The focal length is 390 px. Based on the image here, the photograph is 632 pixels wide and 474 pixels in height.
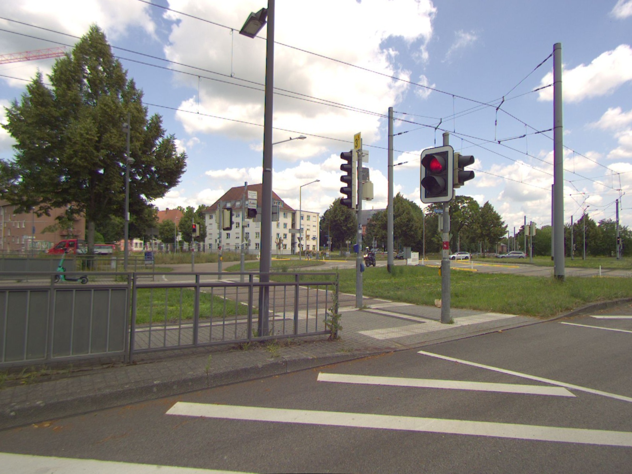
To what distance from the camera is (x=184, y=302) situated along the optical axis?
365 inches

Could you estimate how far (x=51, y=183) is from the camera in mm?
22590

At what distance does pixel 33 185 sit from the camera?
76.0 feet

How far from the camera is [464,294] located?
10336 mm

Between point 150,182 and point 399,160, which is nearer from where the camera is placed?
point 399,160

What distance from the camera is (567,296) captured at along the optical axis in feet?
29.8

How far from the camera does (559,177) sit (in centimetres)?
1438

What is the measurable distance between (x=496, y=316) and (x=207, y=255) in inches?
1456

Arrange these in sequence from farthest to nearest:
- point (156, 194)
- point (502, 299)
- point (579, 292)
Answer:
point (156, 194) → point (579, 292) → point (502, 299)

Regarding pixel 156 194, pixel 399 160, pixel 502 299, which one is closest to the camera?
pixel 502 299

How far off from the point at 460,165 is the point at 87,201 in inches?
976

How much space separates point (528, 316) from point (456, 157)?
3.41 meters

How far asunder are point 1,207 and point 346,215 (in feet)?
221

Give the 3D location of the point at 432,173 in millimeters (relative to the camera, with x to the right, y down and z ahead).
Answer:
(2114, -1097, 7098)

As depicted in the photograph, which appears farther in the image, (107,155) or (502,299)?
(107,155)

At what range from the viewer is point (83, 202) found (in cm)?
2524

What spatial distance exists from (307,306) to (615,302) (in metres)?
7.52

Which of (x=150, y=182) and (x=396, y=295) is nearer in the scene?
(x=396, y=295)

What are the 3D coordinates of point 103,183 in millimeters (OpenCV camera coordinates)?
(-14000, -3349, 25418)

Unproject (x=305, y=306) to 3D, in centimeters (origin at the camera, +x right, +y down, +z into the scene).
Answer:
(-25, 156, 911)

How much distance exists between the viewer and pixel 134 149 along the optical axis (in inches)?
944

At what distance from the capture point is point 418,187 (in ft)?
24.3

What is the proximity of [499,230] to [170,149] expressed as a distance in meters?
69.6
